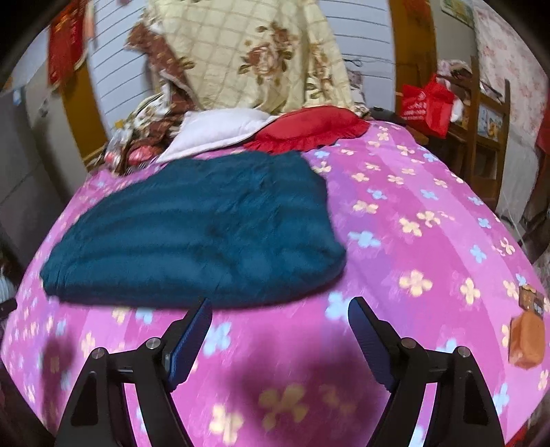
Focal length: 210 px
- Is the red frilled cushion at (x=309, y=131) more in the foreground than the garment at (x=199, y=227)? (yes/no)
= No
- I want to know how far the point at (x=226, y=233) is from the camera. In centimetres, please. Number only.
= 22.3
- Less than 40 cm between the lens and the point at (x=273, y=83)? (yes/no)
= No
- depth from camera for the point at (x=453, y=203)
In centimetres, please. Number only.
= 31.2
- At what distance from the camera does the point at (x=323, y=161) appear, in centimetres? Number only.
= 46.3
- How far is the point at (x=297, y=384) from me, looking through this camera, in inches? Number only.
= 6.4
